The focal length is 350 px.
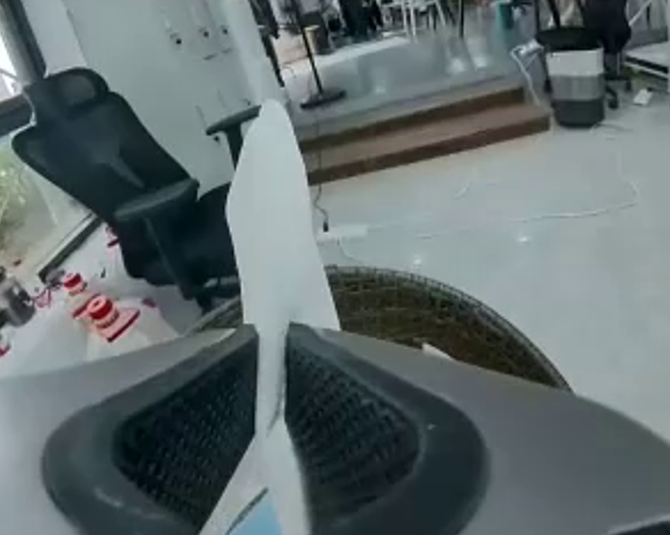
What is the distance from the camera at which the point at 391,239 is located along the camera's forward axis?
1.580m

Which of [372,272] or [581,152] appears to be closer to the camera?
[372,272]

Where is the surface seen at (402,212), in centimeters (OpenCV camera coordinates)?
(33.7, -26.1, 172.0)

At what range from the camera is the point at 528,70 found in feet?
7.238

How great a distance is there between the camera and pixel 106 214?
0.915 m

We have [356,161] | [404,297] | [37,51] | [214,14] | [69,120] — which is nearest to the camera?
[404,297]

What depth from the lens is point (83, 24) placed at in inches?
38.23

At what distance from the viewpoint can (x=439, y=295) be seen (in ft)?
1.410

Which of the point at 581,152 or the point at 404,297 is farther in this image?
the point at 581,152

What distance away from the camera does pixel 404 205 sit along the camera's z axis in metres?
1.759

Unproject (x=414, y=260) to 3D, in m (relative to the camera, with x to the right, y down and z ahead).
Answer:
(0.320, -0.022, 1.447)

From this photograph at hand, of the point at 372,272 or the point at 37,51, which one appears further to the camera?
the point at 37,51

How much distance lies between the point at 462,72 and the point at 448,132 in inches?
38.10

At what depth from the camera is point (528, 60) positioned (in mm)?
2188

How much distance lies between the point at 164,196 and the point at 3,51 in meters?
1.449

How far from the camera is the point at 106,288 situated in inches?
38.19

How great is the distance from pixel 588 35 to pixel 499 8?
185.9 centimetres

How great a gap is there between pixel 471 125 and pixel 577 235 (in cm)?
110.0

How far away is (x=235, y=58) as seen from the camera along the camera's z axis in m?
1.738

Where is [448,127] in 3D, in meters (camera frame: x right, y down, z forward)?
(0.764, -0.862, 2.110)

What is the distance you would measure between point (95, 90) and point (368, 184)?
1.513 meters

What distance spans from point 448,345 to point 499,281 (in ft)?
3.035

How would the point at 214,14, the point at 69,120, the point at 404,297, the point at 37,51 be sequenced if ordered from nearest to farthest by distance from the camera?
the point at 404,297
the point at 69,120
the point at 37,51
the point at 214,14
